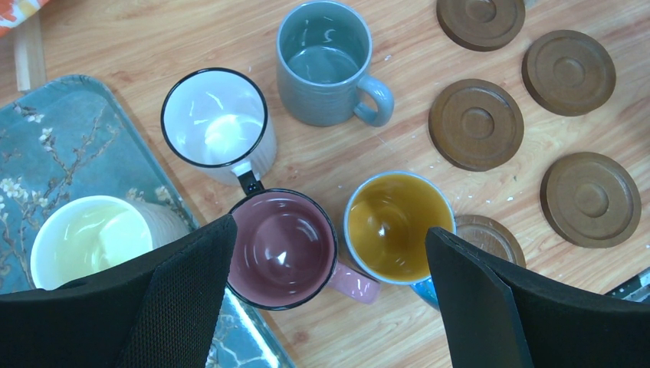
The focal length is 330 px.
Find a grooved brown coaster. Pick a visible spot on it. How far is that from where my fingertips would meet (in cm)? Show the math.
Where the fingertips would meet: pixel (329, 228), depth ~ 14.9 cm
Grooved brown coaster: pixel (589, 197), depth ~ 37.3 cm
Ahead = object depth - fingertip depth = 37.3 - 14.9 = 22.4 cm
Right of the fingertips ~ 29.6 cm
Down from the fingertips ~ -0.7 cm
Total distance = sqrt(ahead**2 + right**2 + down**2) = sqrt(22.4**2 + 29.6**2 + (-0.7)**2) = 37.1 cm
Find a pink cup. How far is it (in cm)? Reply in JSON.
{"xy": [285, 264], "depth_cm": 34.2}
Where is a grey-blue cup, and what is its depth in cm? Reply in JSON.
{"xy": [323, 44], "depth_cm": 37.8}
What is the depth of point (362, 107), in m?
0.36
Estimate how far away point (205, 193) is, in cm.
35.9
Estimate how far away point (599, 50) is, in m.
0.40
